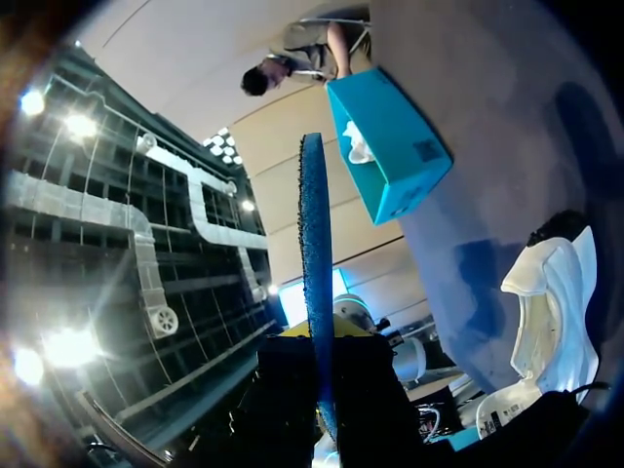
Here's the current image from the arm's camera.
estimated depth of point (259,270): 6.45 meters
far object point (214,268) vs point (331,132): point (214,268)
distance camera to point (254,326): 5.72 meters
